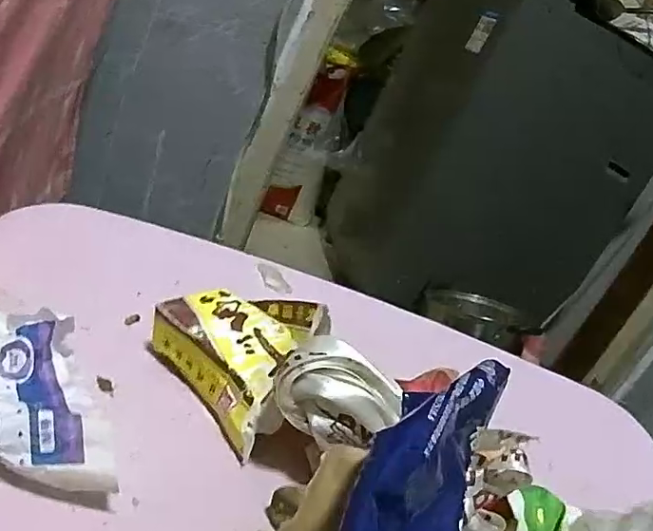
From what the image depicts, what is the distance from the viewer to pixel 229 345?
8.80 inches

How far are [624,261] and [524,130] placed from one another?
1.073ft

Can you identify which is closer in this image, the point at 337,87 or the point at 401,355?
the point at 401,355

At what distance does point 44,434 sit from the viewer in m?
0.15

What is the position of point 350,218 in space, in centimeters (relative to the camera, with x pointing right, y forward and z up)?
(6.0, 150.7, 12.2)

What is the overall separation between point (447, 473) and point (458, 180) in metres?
1.07

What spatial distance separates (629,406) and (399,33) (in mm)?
1147

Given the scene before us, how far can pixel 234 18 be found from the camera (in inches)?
25.23

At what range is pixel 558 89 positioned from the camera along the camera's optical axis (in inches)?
42.80

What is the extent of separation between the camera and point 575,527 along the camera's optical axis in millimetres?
210

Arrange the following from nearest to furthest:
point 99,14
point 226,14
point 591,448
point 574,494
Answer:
1. point 574,494
2. point 591,448
3. point 99,14
4. point 226,14

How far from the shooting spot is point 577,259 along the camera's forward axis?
4.207 ft

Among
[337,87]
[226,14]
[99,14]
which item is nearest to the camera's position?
[99,14]

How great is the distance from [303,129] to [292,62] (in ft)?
3.14

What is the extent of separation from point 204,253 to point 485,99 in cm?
90.8

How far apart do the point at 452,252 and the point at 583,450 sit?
0.95 m

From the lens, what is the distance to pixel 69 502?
6.02 inches

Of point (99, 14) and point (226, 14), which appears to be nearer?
point (99, 14)

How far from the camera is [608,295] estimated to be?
1.02 metres

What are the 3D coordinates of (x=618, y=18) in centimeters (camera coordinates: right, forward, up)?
(73.0, 129.6, 69.5)

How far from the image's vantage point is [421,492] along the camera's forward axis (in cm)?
12.9

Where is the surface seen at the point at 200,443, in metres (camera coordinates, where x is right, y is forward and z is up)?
(-0.046, 0.198, -0.062)

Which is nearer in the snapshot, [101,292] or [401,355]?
[101,292]
